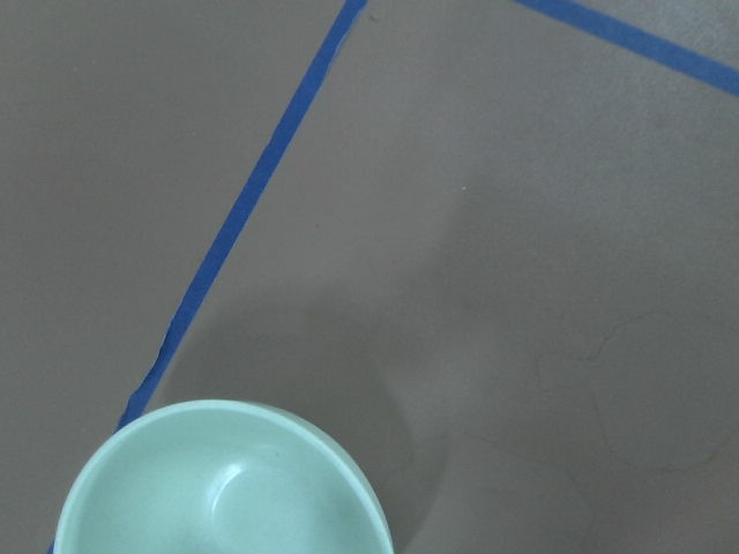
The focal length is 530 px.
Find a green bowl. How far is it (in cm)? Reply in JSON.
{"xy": [203, 476], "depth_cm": 24.1}
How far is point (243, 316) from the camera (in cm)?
25.6
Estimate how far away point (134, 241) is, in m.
0.268
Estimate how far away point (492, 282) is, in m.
0.236
